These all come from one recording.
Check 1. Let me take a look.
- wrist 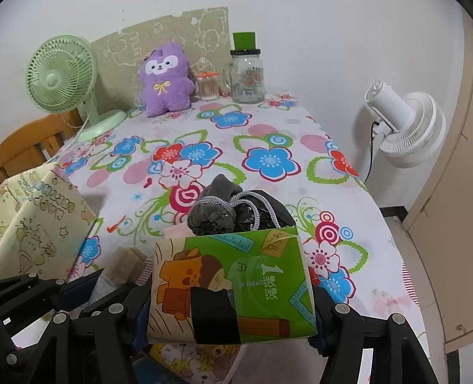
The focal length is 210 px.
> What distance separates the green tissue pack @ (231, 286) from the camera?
76 mm
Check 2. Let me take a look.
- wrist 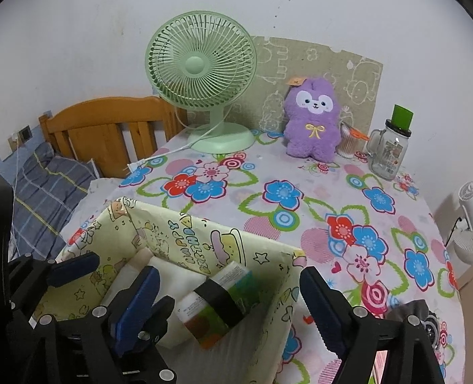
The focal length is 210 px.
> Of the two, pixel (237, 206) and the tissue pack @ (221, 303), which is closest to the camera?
the tissue pack @ (221, 303)
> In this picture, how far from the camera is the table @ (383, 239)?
279 mm
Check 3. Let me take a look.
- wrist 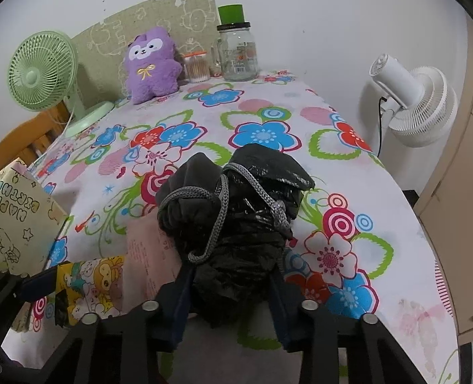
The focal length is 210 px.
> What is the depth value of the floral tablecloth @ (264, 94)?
339 mm
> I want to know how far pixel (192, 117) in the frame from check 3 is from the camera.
300 mm
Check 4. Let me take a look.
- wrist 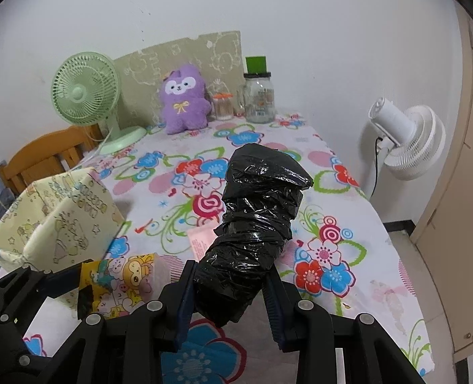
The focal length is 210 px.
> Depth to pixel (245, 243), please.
106 mm
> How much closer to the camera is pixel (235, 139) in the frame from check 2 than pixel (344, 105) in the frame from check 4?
137 mm
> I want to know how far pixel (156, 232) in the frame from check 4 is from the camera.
252 mm
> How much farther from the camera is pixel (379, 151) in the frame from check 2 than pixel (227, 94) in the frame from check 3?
59 mm
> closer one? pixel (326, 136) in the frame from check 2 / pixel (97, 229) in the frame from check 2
pixel (97, 229) in the frame from check 2
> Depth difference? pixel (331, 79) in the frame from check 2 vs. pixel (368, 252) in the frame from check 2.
197 mm
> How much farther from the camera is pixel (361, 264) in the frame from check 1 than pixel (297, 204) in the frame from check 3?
48 mm
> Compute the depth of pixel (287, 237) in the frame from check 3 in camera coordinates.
110 mm
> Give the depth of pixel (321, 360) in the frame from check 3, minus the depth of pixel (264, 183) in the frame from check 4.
-71 mm
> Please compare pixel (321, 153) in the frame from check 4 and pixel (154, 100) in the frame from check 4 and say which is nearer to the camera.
pixel (321, 153) in the frame from check 4
